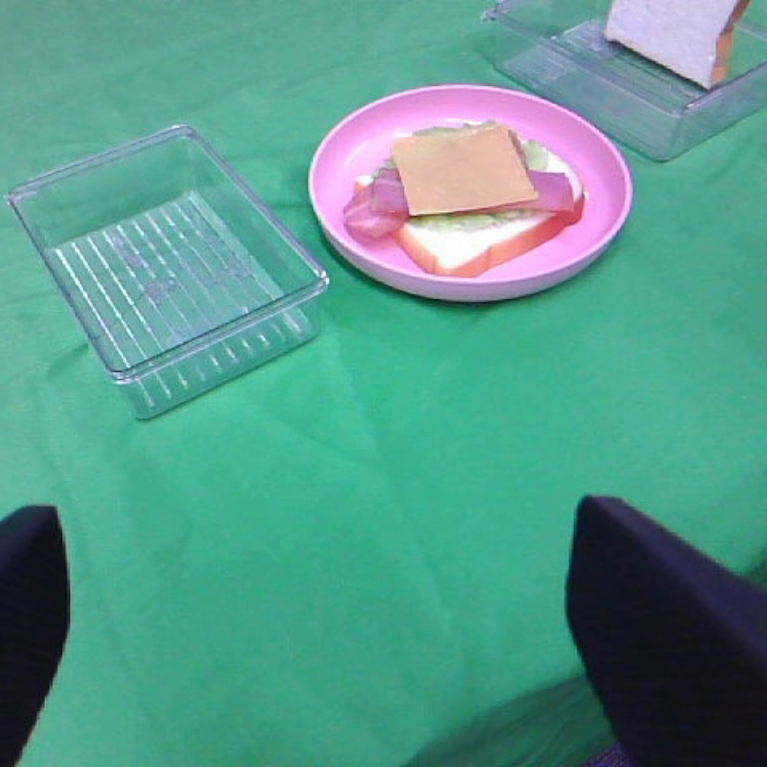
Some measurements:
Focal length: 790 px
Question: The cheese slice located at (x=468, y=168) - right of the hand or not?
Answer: yes

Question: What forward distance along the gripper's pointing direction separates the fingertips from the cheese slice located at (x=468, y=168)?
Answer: 429 millimetres

